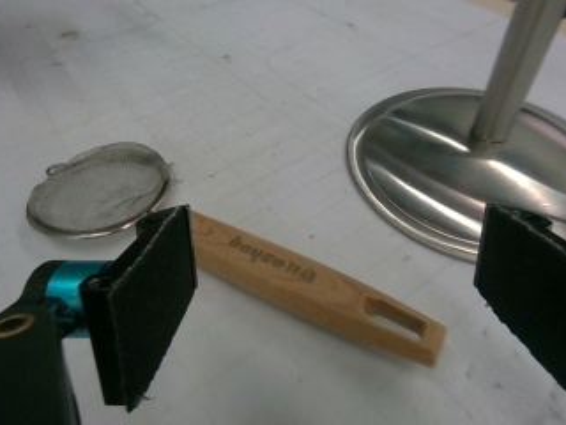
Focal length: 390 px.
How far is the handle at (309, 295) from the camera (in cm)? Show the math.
True size ≈ 2.0 cm
Endpoints: (300, 316), (324, 266)
Apparent size = √((324 − 300)² + (316 − 266)²) = 55 px
Distance = focal length × true size ÷ apparent size = 390 × 2.0 ÷ 55 = 14.2 cm
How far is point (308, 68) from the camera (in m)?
0.29
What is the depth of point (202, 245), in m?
0.16
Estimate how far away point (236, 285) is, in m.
0.17
